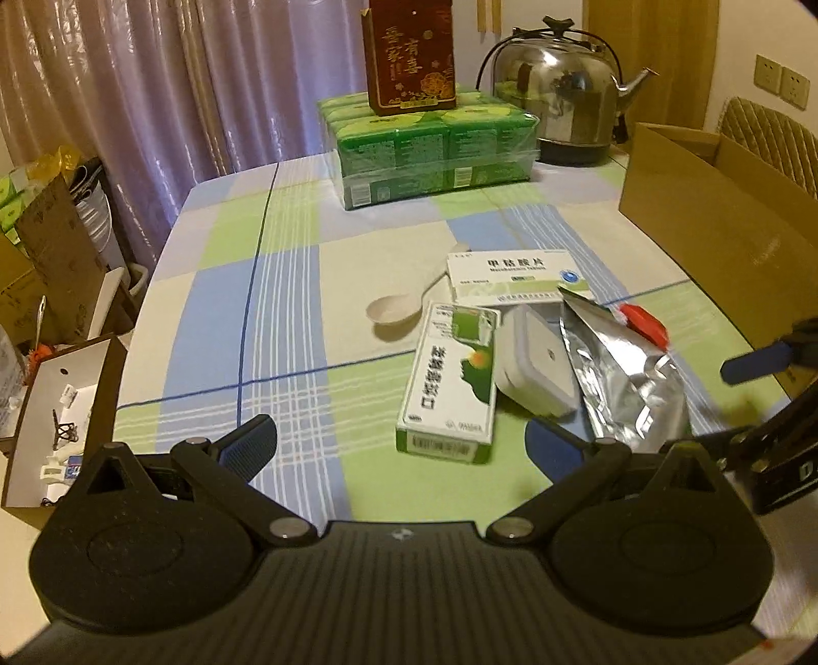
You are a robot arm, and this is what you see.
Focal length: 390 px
For the cardboard box at (92, 366) to get to the carton at (447, 409), it must be dragged across the image to the right.
If the robot picked up the spoon at (390, 310), it would carry it to the cardboard box at (92, 366) by moving it to the left in the frame.
the depth move for the carton at (447, 409) to reach the cardboard box at (92, 366), relative to the camera, is farther
the spoon at (390, 310) is the destination; in depth from the camera, the cardboard box at (92, 366) goes closer
